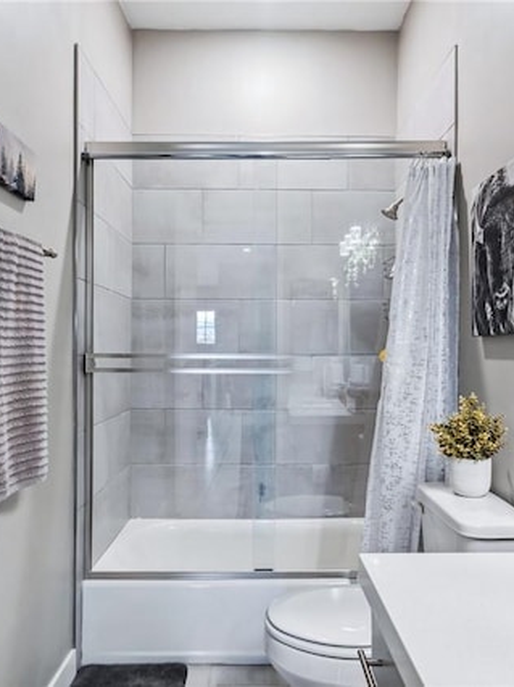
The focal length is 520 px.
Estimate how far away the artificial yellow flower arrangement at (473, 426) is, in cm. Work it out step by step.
Opposite edges: (444, 457), (490, 412)
Actual span ≈ 18.2 cm
Apparent span = √((490 - 444)² + (457 - 412)²) = 64 px
Distance from the camera = focal length × actual span / apparent span = 520 × 18.2 / 64 = 147.9 cm
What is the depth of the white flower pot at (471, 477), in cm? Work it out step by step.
Opposite edges: (446, 477), (491, 477)
Actual span ≈ 12.8 cm
Apparent span = 491 - 446 = 45 px
Distance from the camera = focal length × actual span / apparent span = 520 × 12.8 / 45 = 147.9 cm
